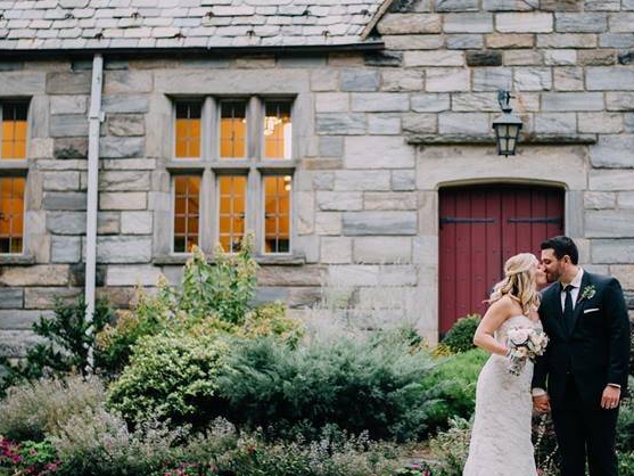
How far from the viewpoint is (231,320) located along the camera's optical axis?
34.8 feet

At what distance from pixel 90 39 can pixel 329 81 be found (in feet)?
10.1

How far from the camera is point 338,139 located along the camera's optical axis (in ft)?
38.5

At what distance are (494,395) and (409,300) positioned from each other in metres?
5.00

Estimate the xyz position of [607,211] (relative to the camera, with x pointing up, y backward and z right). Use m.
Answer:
(0.32, -11.23, 3.50)

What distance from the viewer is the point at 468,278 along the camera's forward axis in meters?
11.6

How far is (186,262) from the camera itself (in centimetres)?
1176

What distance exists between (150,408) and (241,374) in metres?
0.91

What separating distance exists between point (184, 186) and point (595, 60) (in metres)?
5.38

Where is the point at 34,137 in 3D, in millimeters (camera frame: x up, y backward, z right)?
(1278, -12276, -3564)

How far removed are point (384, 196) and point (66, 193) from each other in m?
3.99

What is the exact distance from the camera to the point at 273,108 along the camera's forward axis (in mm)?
12153

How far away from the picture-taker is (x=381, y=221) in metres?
11.5

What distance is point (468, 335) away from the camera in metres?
10.8

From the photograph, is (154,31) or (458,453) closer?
(458,453)

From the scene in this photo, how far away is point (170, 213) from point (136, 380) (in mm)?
3444

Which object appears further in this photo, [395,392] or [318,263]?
[318,263]

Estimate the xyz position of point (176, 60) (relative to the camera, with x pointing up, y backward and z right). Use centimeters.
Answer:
(224, -1210, -176)

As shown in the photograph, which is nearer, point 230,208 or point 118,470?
point 118,470

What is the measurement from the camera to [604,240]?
11176 millimetres

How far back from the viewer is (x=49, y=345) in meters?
11.2
